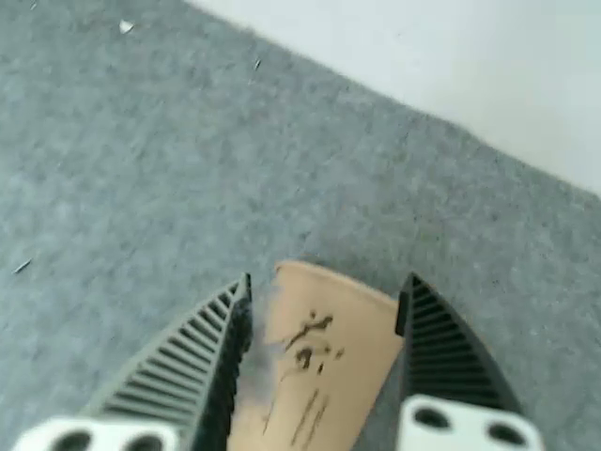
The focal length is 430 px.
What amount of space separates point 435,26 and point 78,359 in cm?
25.9

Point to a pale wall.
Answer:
[470, 56]

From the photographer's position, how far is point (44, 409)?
19.1cm

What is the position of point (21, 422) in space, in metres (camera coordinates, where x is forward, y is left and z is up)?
(0.191, 0.121, -0.089)

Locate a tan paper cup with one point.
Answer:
[320,365]

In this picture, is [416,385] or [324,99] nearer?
[416,385]

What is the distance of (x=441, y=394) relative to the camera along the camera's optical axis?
83mm

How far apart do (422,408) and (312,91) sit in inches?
7.44

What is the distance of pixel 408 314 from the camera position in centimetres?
10.9

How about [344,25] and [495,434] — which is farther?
[344,25]

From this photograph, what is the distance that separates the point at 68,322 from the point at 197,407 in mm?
147

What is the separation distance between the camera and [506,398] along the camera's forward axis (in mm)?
81

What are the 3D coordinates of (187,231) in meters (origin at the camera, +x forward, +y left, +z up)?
(0.214, 0.053, -0.004)

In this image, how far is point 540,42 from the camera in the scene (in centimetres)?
23.7

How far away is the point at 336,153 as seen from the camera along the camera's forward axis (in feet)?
0.754

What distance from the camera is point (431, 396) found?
83 millimetres

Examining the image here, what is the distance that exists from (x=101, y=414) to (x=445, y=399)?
0.210 ft

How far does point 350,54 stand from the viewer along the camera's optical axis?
24.3 centimetres
